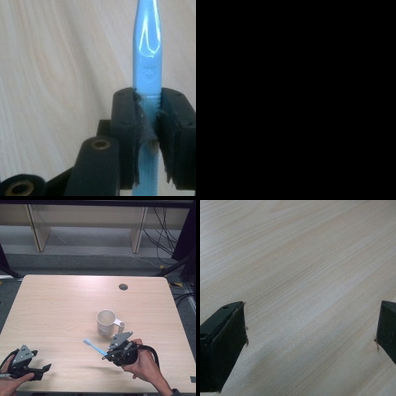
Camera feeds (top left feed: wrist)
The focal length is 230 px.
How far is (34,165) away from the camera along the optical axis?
17.3 cm

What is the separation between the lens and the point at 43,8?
210 millimetres

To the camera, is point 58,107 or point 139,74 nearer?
point 139,74

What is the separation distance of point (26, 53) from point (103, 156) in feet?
0.511

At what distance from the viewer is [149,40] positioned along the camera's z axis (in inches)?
3.59

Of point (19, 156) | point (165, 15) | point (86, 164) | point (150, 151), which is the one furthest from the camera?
point (165, 15)

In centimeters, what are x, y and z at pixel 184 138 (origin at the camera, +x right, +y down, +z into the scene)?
(2.8, 1.3, 7.2)

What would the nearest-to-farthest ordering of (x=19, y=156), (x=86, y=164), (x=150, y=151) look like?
(x=86, y=164) < (x=150, y=151) < (x=19, y=156)

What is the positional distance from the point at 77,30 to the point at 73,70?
0.120 ft

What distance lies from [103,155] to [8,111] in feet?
0.454

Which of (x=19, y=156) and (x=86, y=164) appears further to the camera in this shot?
(x=19, y=156)

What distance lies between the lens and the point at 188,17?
0.639 feet

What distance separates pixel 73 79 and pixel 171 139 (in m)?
0.123

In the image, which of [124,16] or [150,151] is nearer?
[150,151]

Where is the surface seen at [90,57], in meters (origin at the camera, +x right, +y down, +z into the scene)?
(-0.006, -0.034, 0.192)

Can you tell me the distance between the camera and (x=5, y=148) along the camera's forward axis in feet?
0.584

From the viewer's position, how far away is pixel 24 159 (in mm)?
174

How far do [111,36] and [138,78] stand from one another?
10.9 cm

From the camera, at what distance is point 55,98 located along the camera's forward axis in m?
0.185

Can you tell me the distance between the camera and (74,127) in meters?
0.177

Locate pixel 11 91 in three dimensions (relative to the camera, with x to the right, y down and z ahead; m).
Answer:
(-0.067, -0.005, 0.190)

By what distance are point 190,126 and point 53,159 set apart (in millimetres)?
123

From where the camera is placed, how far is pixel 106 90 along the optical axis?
18.3 cm
